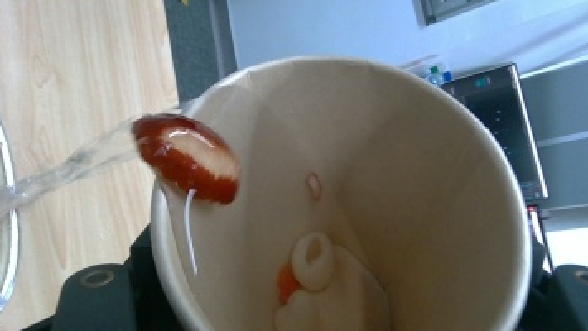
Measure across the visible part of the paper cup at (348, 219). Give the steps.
True size ≈ 7.5 cm
Endpoints: (153, 219), (524, 219)
Apparent size = 524 − 153 = 371 px
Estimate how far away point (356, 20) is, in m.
1.43
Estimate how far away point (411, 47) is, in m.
1.34
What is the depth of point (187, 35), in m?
1.54
